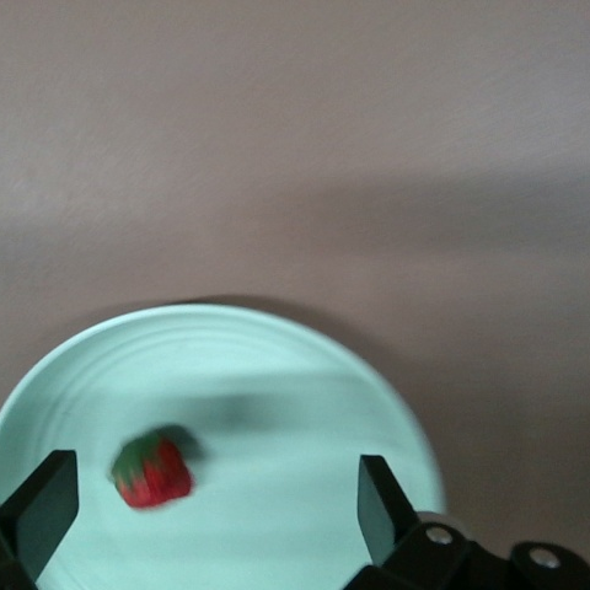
[request] Give the depth of the small red strawberry located at column 150, row 472 relative to the camera. Give it in cm.
[reply] Around 19.6 centimetres
[request] i wonder if the small red strawberry located at column 150, row 472 is wider than 4 centimetres
[reply] No
[request] Estimate the camera's range to the mint-green plate located at column 282, row 406. Give it in cm.
[reply] Around 21.0 centimetres
